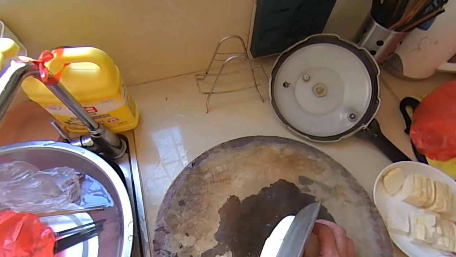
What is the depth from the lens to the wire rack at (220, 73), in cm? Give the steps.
Edge pixels: (237, 35), (205, 112)
Actual span parallel to the image plane ≈ 19.5 cm
Span in pixels = √((237 − 205)² + (112 − 35)²) = 83 px
Focal length ≈ 240 px
Distance from the camera = focal length × actual span / span in pixels = 240 × 19.5 / 83 = 56.4 cm
